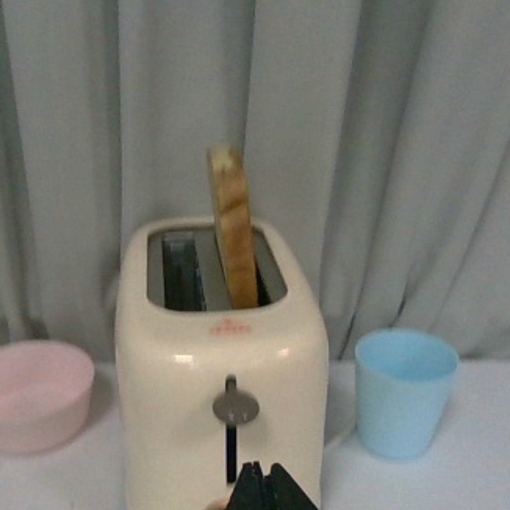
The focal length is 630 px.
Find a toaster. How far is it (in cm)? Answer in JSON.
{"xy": [222, 384], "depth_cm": 33.5}
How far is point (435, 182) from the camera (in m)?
0.483
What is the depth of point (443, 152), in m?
0.468
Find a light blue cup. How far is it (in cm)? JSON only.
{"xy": [407, 368], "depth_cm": 49.5}
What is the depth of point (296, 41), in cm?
42.8
